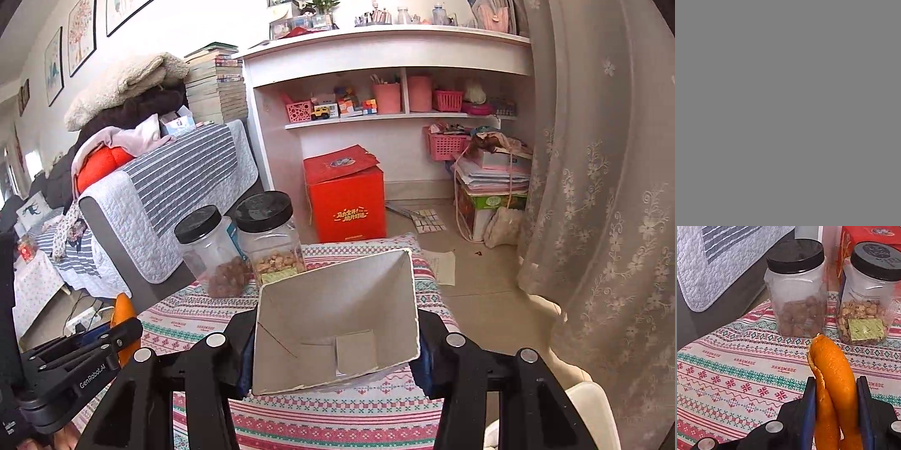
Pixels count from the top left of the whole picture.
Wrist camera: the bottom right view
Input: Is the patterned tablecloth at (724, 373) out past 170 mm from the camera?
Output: Yes.
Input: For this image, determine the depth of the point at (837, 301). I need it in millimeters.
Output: I'd say 412 mm.
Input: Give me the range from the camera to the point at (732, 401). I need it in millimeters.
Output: That's 332 mm.
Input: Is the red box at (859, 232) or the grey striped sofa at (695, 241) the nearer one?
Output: Should be the grey striped sofa.
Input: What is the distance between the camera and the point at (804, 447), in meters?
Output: That's 0.072 m.
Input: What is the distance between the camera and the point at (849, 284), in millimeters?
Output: About 332 mm from the camera.
